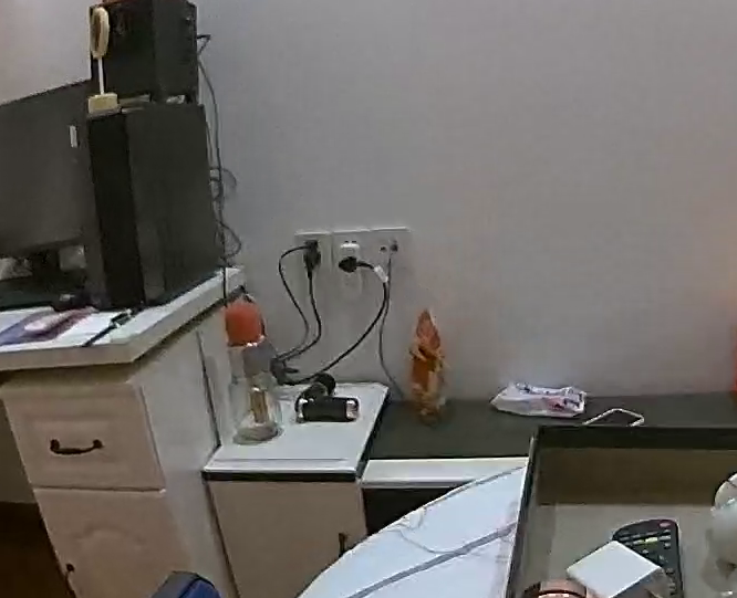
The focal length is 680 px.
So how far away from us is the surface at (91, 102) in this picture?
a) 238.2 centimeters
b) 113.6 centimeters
b) 113.6 centimeters
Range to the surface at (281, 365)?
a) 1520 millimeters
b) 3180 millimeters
a) 1520 millimeters
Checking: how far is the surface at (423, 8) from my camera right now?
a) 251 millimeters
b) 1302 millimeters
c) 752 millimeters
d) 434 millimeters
b) 1302 millimeters
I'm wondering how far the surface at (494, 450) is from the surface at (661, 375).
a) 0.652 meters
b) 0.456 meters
b) 0.456 meters
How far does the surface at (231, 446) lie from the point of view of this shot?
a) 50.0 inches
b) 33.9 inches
a) 50.0 inches
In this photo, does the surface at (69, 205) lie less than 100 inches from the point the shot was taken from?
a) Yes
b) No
a) Yes
